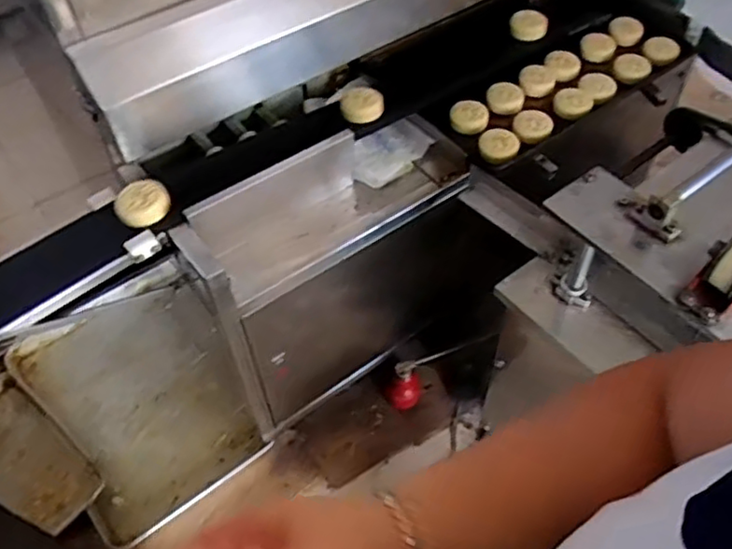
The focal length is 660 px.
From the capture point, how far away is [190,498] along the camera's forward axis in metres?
1.474

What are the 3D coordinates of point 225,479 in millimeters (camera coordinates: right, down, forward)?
(-304, 445, 1460)

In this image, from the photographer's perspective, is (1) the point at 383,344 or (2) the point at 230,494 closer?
(2) the point at 230,494

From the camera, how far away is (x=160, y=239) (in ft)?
3.271

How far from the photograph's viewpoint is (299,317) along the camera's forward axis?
61.89 inches

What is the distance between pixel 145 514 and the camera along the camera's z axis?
1459mm

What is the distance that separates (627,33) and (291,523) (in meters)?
1.422

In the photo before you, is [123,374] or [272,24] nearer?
[272,24]

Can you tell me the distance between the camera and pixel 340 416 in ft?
5.158

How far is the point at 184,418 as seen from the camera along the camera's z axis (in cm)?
157.3

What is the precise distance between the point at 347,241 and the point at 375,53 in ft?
1.439

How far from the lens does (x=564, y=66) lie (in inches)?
53.39

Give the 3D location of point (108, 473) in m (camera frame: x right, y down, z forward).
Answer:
(-0.561, 0.436, 1.487)

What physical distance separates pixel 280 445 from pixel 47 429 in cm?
47.9

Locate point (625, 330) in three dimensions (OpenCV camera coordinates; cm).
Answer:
(39.1, 8.5, 97.9)

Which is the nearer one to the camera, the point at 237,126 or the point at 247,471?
the point at 237,126

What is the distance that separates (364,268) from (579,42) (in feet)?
2.286

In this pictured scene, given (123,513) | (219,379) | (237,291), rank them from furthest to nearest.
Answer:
(219,379), (123,513), (237,291)

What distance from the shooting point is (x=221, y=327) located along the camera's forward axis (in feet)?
3.560

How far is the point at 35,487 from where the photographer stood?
135.8cm

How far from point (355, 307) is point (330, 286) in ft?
0.283

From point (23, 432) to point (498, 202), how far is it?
1.036 metres

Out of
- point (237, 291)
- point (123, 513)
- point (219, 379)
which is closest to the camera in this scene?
point (237, 291)
